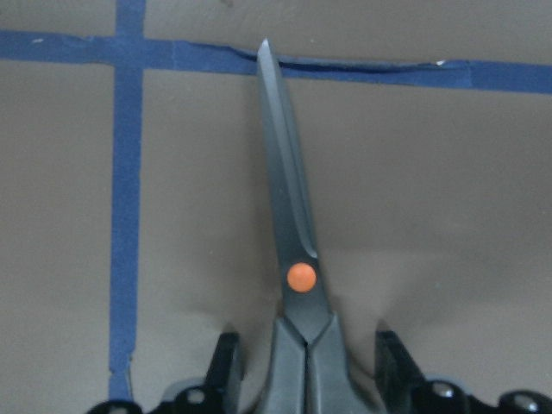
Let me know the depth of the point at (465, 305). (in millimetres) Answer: 150 millimetres
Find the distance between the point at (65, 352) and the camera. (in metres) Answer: 0.15 metres
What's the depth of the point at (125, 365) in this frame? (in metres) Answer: 0.15 metres
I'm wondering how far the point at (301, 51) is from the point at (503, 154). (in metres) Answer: 0.08 metres
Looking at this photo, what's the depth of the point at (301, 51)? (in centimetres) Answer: 14 centimetres
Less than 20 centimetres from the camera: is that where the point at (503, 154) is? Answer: Yes
